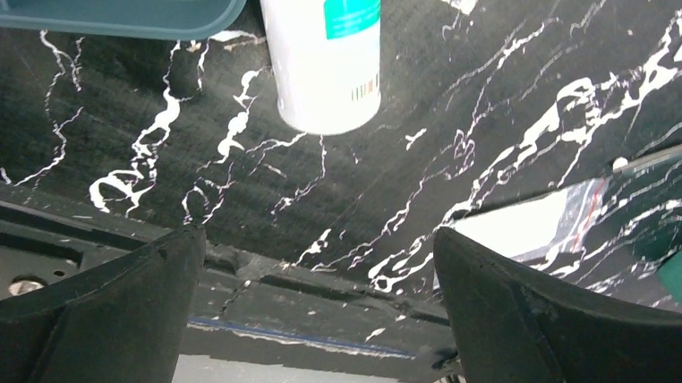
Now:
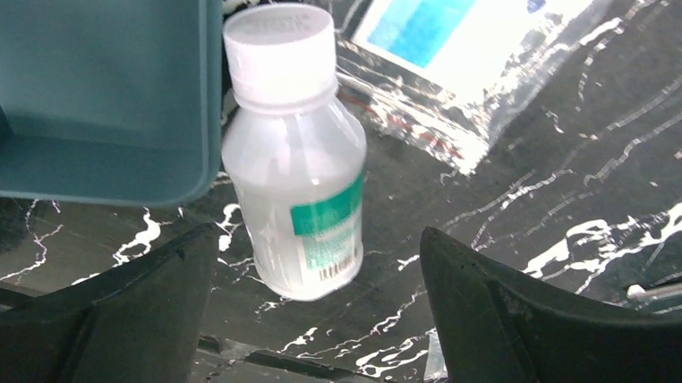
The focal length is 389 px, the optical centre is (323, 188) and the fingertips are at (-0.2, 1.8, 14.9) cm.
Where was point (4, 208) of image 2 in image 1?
[26, 83]
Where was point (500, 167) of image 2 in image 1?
[495, 16]
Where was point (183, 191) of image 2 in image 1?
[216, 15]
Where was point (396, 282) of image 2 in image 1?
[405, 164]
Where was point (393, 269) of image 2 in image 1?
[401, 148]
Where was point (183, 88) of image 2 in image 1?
out of view
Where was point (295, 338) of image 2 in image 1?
[310, 245]
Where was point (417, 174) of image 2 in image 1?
[421, 27]
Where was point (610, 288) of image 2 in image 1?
[598, 163]
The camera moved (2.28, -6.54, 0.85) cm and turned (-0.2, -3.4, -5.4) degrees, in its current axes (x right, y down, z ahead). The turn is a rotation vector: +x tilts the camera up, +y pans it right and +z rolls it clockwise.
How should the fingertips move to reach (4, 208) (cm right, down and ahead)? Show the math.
In image 1: (26, 83)
Lens distortion: small
With the camera's turn undone = (26, 83) rotated by (0.2, 3.4, 5.4) degrees = (71, 61)
Shift in y = 61 − 208 = -147 px
Pixels from centre = 61 − 188 = -127 px
Depth = (focal length × move down − pixels from centre × move ahead) ÷ shift = (389 × (-6.54) − (-127) × 0.85) ÷ (-147) = (-2544.06 − (-107.95)) ÷ (-147) = -2436.11 ÷ (-147) = 16.6 cm
Right of the camera ≈ -13.8 cm
Down from the camera ≈ 0.8 cm
From the fingertips = (right, down, depth) − fingertips = (-13.8, 0.8, 16.6) − (-0.2, 1.8, 14.9) = (-13.6, -1.0, 1.7) cm
Between the fingers? no
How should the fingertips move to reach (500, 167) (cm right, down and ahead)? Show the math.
In image 1: (495, 16)
Lens distortion: small
With the camera's turn undone = (495, 16) rotated by (0.2, 3.4, 5.4) degrees = (540, 28)
Shift in y = 28 − 167 = -139 px
Pixels from centre = 28 − 188 = -160 px
Depth = (focal length × move down − pixels from centre × move ahead) ÷ shift = (389 × (-6.54) − (-160) × 0.85) ÷ (-139) = (-2544.06 − (-136)) ÷ (-139) = -2408.06 ÷ (-139) = 17.3 cm
Right of the camera = (x − centre x) × depth ÷ focal length = (500 − 323) × 17.3 ÷ 389 = 7.9 cm
Down from the camera = (y − centre y) × depth ÷ focal length = (167 − 188) × 17.3 ÷ 389 = -0.9 cm
From the fingertips = (right, down, depth) − fingertips = (7.9, -0.9, 17.3) − (-0.2, 1.8, 14.9) = (8.1, -2.7, 2.4) cm
Between the fingers? no
